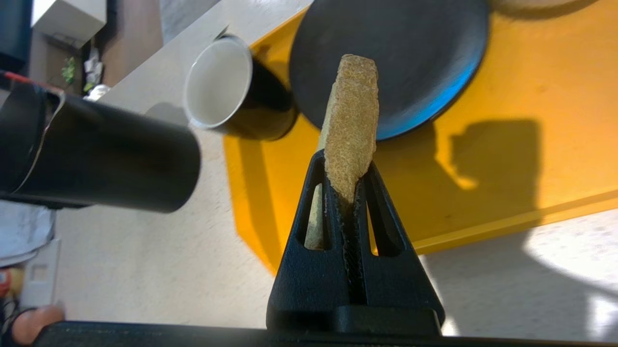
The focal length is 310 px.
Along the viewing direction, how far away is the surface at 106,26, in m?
2.538 m
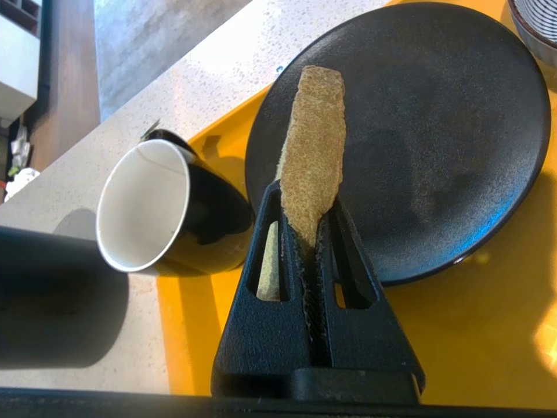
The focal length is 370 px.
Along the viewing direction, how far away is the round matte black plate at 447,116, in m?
0.247 m
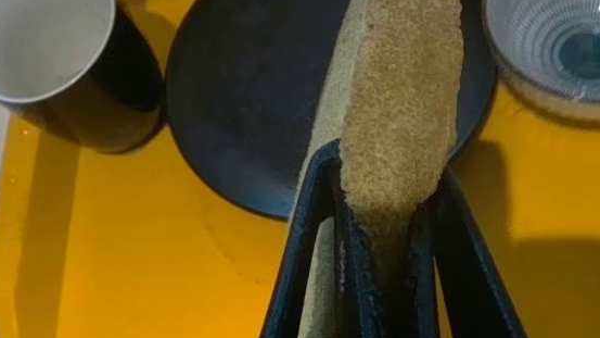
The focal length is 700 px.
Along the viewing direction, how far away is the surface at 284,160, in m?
0.413 m
